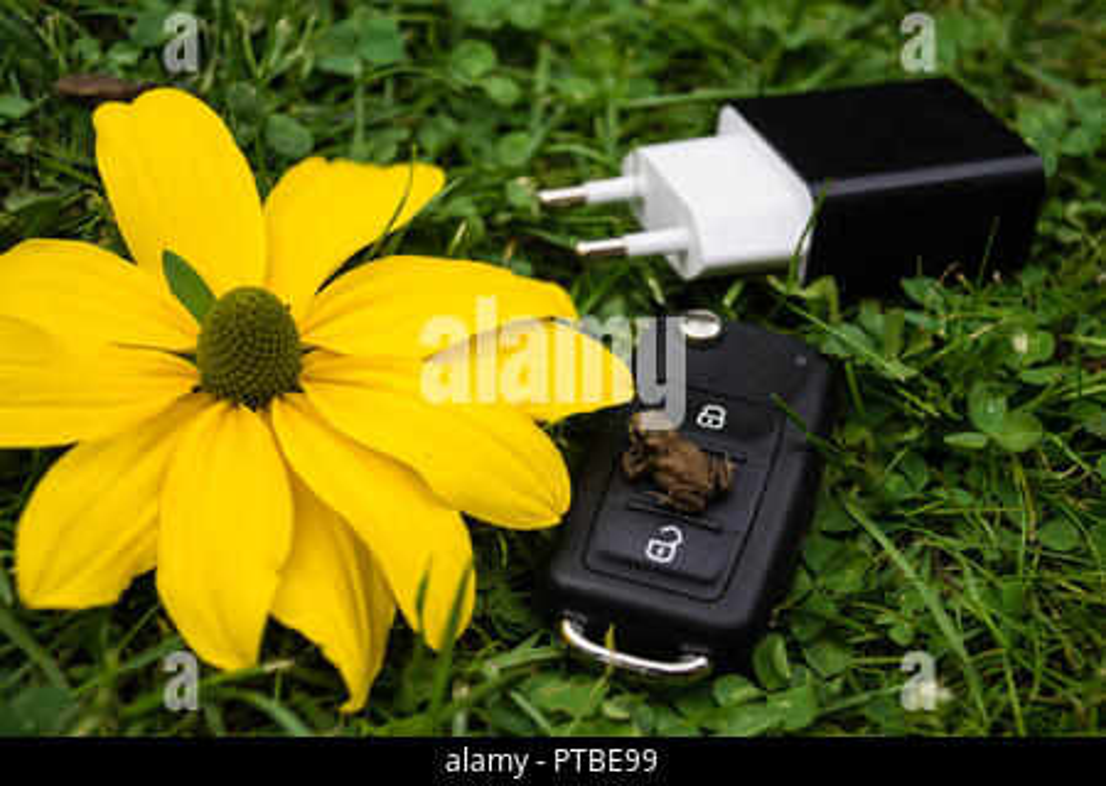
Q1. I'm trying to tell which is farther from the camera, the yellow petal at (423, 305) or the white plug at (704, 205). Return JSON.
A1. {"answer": "white plug"}

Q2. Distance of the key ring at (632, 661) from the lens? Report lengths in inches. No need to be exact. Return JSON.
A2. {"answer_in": 10}

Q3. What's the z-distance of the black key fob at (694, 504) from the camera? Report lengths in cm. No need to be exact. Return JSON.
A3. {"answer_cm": 27}

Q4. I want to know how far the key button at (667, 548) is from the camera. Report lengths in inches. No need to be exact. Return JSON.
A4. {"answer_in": 10}

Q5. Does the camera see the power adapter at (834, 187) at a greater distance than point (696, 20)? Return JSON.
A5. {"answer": false}

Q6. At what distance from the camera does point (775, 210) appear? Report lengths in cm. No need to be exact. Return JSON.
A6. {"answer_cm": 31}

